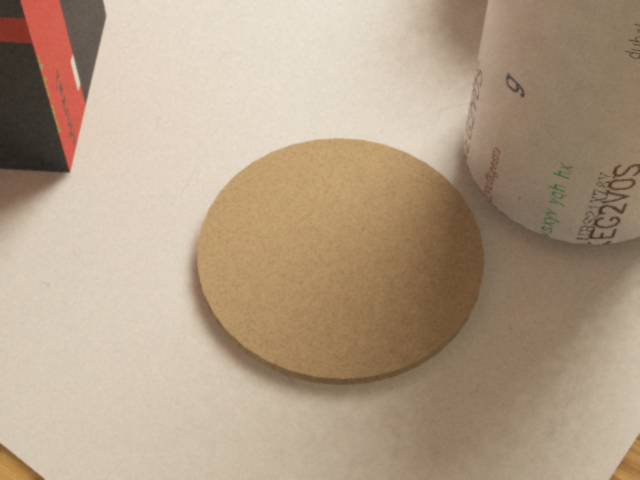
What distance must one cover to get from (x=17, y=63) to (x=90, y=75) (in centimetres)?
6.2

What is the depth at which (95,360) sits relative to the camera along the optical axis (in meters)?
0.33

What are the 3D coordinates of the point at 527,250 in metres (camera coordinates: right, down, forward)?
(0.064, 0.003, 0.347)

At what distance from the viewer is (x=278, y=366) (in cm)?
32.0

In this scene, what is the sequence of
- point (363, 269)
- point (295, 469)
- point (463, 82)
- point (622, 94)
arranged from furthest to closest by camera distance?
1. point (463, 82)
2. point (363, 269)
3. point (295, 469)
4. point (622, 94)

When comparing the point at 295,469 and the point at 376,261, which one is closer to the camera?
the point at 295,469

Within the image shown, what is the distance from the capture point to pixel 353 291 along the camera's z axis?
0.33m

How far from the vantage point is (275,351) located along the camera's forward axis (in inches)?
12.70

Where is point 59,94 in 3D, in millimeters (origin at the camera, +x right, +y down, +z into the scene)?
(-79, -44, 343)

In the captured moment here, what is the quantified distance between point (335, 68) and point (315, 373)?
12.0 cm

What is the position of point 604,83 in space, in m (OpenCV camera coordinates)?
(0.072, -0.040, 0.285)

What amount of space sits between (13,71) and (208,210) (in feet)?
0.23

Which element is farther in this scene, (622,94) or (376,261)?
(376,261)

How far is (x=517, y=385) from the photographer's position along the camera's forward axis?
1.056 feet

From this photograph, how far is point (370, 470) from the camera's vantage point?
0.31m

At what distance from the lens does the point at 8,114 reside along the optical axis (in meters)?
0.34

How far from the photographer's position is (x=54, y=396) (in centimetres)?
31.8

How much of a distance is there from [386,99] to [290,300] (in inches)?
3.44

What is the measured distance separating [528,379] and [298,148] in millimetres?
105

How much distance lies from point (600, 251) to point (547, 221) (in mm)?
22

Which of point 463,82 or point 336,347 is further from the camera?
point 463,82

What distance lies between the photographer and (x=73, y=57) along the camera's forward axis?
0.36m

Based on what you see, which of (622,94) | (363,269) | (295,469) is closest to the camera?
(622,94)
